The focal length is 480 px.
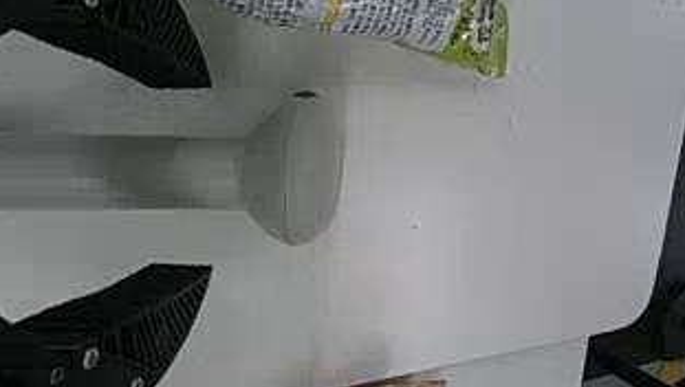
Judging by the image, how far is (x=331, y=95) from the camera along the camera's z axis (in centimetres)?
26.9

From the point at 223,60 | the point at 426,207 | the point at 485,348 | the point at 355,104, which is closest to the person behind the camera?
the point at 223,60

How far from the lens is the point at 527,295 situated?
37.2cm

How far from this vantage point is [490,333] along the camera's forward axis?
1.195 feet

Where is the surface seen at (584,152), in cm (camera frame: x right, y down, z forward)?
(19.1, -3.2, 36.5)

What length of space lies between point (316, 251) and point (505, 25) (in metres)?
0.179

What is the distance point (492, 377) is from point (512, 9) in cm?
31.2

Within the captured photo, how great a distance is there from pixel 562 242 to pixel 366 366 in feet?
0.606

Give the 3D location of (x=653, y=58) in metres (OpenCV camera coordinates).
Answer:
(0.257, -0.112, 0.376)

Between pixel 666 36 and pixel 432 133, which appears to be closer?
pixel 432 133

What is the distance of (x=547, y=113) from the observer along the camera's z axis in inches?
13.38

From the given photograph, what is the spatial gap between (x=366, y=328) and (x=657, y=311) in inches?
77.60

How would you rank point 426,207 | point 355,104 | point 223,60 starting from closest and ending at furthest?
point 223,60, point 355,104, point 426,207

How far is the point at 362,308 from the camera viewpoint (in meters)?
0.311

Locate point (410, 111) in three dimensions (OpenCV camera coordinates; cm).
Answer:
(4.2, -5.1, 29.2)

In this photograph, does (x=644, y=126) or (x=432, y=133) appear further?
(x=644, y=126)

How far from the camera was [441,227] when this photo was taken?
0.322 metres

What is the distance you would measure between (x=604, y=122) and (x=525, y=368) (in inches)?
9.28

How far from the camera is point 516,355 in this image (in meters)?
0.432

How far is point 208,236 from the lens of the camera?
0.263 metres

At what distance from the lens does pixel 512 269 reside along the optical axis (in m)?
0.359

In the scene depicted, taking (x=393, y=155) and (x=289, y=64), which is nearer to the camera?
(x=289, y=64)

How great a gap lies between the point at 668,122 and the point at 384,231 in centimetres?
29.2
